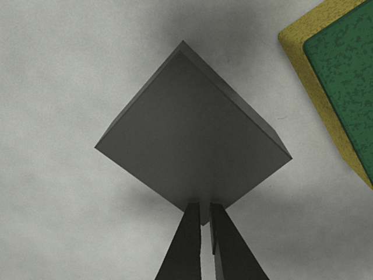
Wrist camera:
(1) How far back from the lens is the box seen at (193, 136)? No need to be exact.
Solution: Approximately 12 cm.
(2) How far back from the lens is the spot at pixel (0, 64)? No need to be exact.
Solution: Approximately 14 cm.
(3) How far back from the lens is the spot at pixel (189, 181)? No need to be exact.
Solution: Approximately 13 cm.
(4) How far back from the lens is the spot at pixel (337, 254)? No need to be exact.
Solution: Approximately 20 cm.
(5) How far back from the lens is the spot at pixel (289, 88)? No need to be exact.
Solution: Approximately 14 cm.
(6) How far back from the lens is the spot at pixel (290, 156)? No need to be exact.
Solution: Approximately 12 cm.
